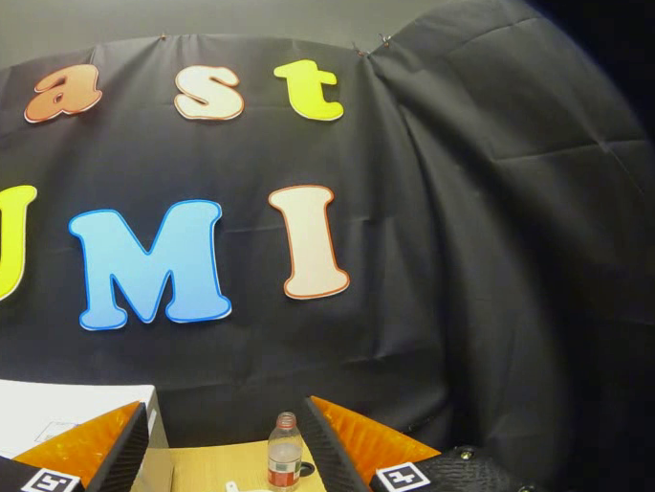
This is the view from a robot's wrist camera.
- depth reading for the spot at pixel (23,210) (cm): 42.1
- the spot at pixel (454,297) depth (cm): 75.5
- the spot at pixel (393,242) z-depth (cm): 81.7
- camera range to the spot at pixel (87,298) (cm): 49.3
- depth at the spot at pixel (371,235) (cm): 80.5
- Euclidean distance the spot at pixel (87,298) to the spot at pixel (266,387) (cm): 48.2
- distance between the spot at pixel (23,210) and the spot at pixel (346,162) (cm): 83.8
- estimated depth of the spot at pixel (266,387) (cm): 64.3
